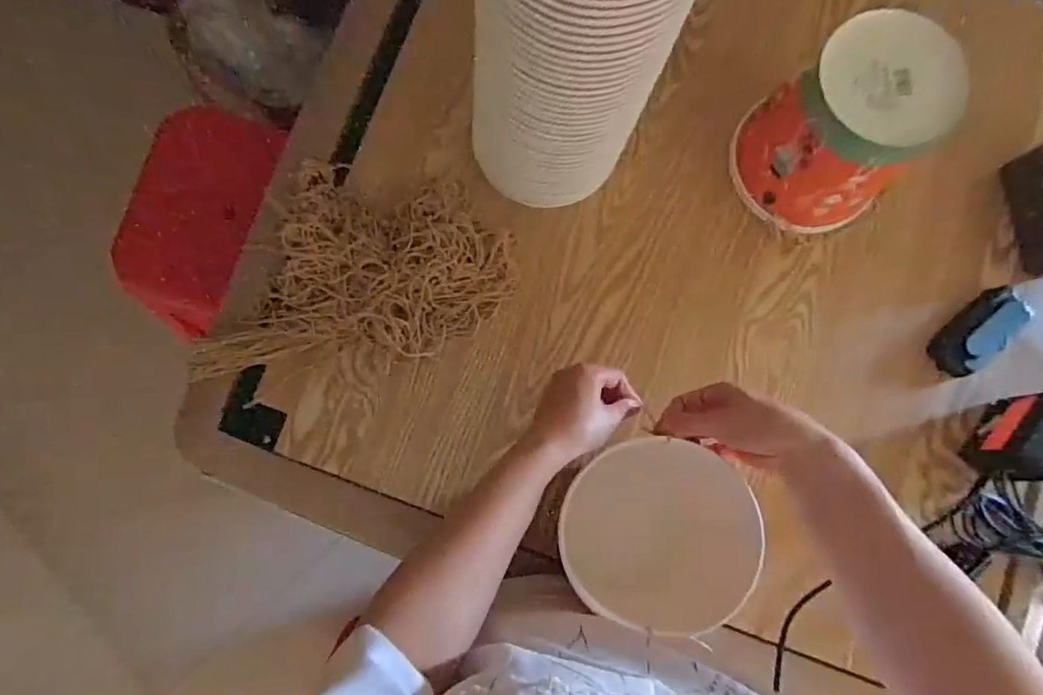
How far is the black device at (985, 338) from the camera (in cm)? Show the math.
Edge pixels: (938, 373), (1020, 294)
Real size ≈ 12.0 cm
Size in the image = √((1020 - 938)² + (373 - 294)²) = 114 px
Focal length ≈ 570 px
Depth = focal length × real size / size in the image = 570 × 12.0 / 114 = 60.0 cm
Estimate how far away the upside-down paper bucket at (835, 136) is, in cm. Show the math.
Edge pixels: (752, 212), (944, 27)
Real size ≈ 26.2 cm
Size in the image = √((944 - 752)² + (212 - 27)²) = 267 px
Depth = focal length × real size / size in the image = 570 × 26.2 / 267 = 55.9 cm
